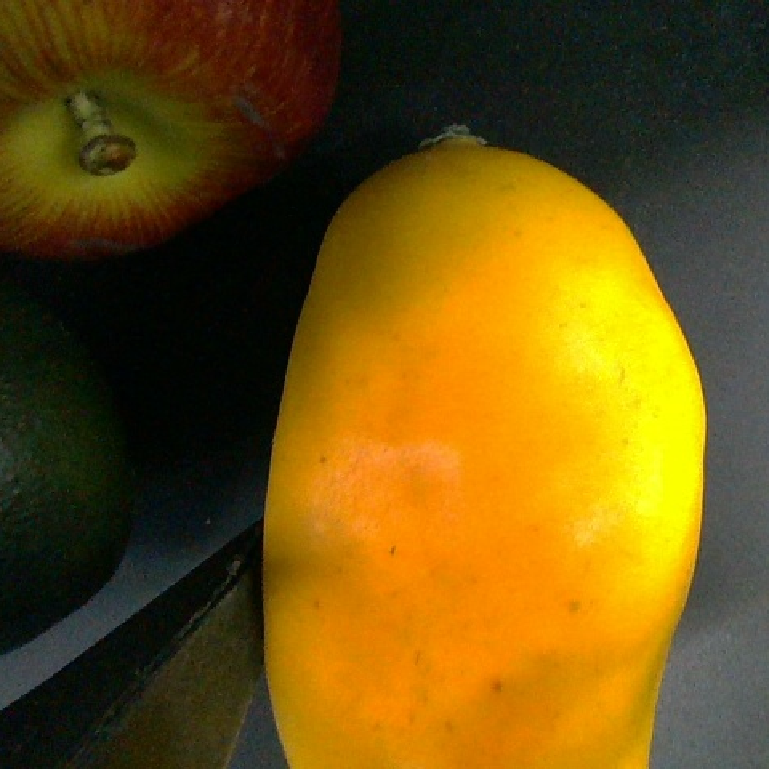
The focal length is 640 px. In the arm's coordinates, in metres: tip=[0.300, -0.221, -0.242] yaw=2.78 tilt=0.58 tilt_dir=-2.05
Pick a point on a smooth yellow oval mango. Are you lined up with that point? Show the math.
Smooth yellow oval mango: pixel (479, 481)
Where the gripper would land: (528, 535)
Offset right in the picture ≈ -0.009 m
Offset up in the picture ≈ 0.010 m
Picture right, in the arm's axes = (cos(yaw), sin(yaw)) = (cos(2.78), sin(2.78)) = (-0.935, 0.354)
Picture up, in the arm's axes = (-sin(yaw), cos(yaw)) = (-0.354, -0.935)
Move = offset right × picture right + offset up × picture up = -0.009 × (-0.935, 0.354) + 0.010 × (-0.354, -0.935) = (0.005, -0.013) m
Target = tip + move = (0.300, -0.221) + (0.005, -0.013) = (0.305, -0.234) m
Length of the move = √(0.005² + (-0.013)²) = 0.014 m
Lined up (within 0.02 m)? 0.014 < 0.02, so yes
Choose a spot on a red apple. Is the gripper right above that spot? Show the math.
Red apple: pixel (140, 112)
Where the gripper would land: (528, 535)
Offset right in the picture ≈ -0.053 m
Offset up in the picture ≈ 0.056 m
Picture right, in the arm's axes = (cos(yaw), sin(yaw)) = (cos(2.78), sin(2.78)) = (-0.935, 0.354)
Picture up, in the arm's axes = (-sin(yaw), cos(yaw)) = (-0.354, -0.935)
Move = offset right × picture right + offset up × picture up = -0.053 × (-0.935, 0.354) + 0.056 × (-0.354, -0.935) = (0.030, -0.071) m
Target = tip + move = (0.300, -0.221) + (0.030, -0.071) = (0.330, -0.292) m
Length of the move = √(0.030² + (-0.071)²) = 0.077 m
Lined up (within 0.02 m)? 0.077 ≥ 0.02, so no
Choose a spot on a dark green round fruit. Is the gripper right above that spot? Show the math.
Dark green round fruit: pixel (29, 465)
Where the gripper would land: (528, 535)
Offset right in the picture ≈ -0.070 m
Offset up in the picture ≈ 0.011 m
Picture right, in the arm's axes = (cos(yaw), sin(yaw)) = (cos(2.78), sin(2.78)) = (-0.935, 0.354)
Picture up, in the arm's axes = (-sin(yaw), cos(yaw)) = (-0.354, -0.935)
Move = offset right × picture right + offset up × picture up = -0.070 × (-0.935, 0.354) + 0.011 × (-0.354, -0.935) = (0.062, -0.035) m
Target = tip + move = (0.300, -0.221) + (0.062, -0.035) = (0.362, -0.256) m
Length of the move = √(0.062² + (-0.035)²) = 0.071 m
Lined up (within 0.02 m)? 0.071 ≥ 0.02, so no
